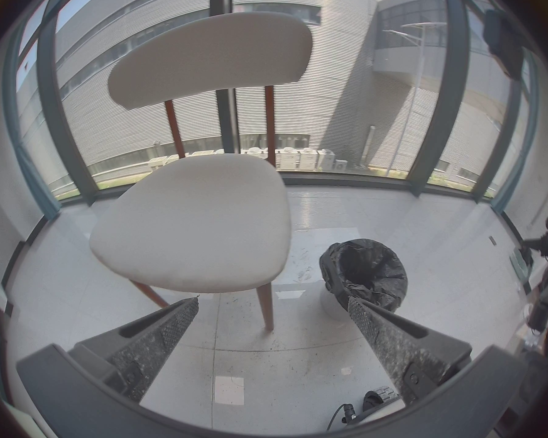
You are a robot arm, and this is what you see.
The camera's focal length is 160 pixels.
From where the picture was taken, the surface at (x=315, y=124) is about 87.8 centimeters away.
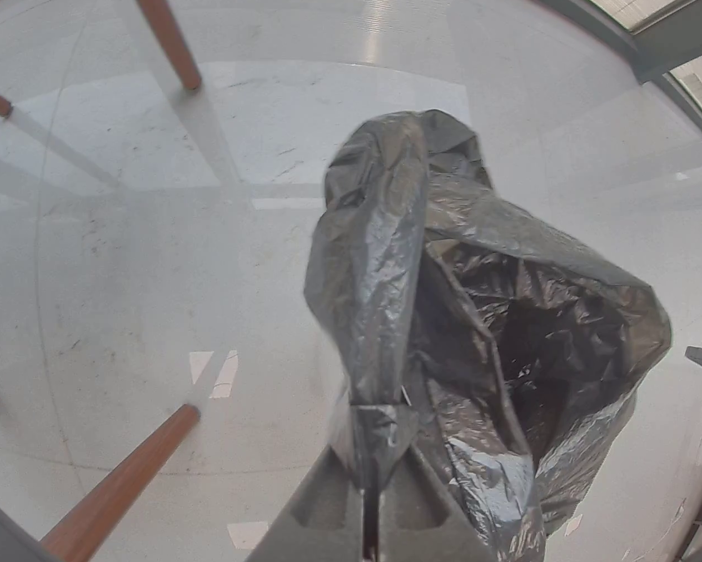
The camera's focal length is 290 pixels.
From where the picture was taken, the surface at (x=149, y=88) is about 30.3 centimeters away.
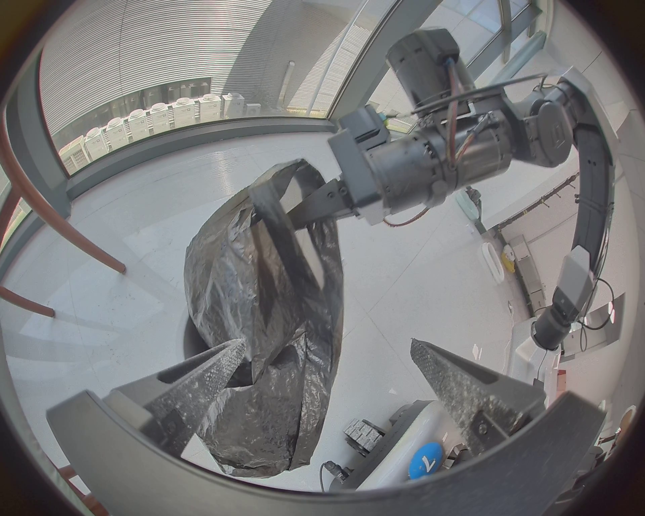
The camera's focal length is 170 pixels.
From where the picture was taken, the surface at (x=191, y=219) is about 47.6 centimeters away.
